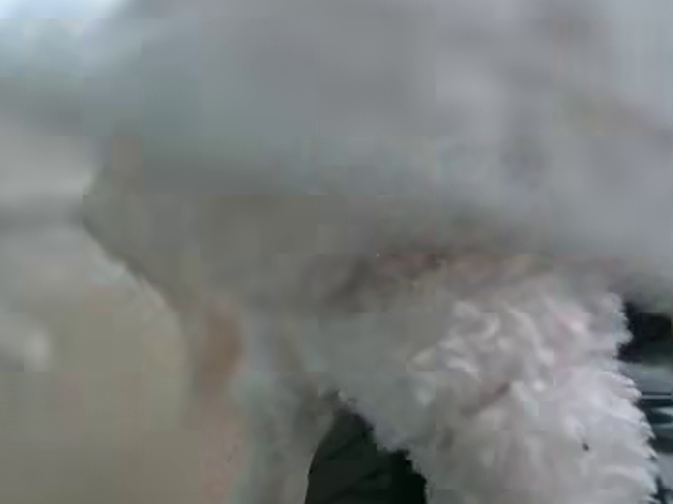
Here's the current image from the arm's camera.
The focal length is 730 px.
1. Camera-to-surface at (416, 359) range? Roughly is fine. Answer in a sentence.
In camera coordinates, the surface at (416, 359) has a depth of 0.06m.
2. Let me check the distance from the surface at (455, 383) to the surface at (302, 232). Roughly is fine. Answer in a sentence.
The segment joining the surface at (455, 383) and the surface at (302, 232) has a length of 0.02m.
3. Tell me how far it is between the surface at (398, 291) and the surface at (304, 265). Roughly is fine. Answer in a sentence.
The surface at (304, 265) lies at a distance from the surface at (398, 291) of about 0.01m.
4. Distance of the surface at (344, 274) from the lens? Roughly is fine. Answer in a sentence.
Measured from the camera, the surface at (344, 274) is 0.06m away.
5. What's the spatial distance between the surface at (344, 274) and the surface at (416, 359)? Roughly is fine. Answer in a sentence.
As the crow flies, the surface at (344, 274) to the surface at (416, 359) is 0.01m.
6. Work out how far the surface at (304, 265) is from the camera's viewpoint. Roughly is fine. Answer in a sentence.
The range from the camera to the surface at (304, 265) is 0.06m.
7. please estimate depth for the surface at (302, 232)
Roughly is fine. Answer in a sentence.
Seen from the camera, the surface at (302, 232) lies at a depth of 0.06m.
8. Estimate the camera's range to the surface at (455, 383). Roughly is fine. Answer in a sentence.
The distance from the camera to the surface at (455, 383) is 0.06m.
